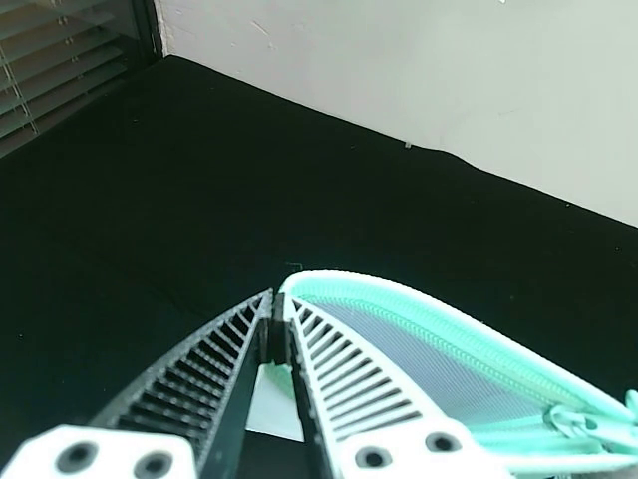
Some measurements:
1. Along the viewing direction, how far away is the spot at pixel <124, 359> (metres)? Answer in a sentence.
The camera is separated from the spot at pixel <124, 359> by 0.347 metres.
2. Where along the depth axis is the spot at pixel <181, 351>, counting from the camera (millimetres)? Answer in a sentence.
The z-distance from the camera to the spot at pixel <181, 351> is 105 millimetres.
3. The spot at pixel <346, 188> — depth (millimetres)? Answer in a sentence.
From the viewpoint of this photo, the spot at pixel <346, 188> is 464 millimetres away.
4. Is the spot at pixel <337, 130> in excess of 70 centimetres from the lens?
no
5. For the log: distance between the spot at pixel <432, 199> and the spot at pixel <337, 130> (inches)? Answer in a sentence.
Taking depth into account, the spot at pixel <432, 199> and the spot at pixel <337, 130> are 5.1 inches apart.
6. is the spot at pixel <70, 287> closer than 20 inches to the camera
yes
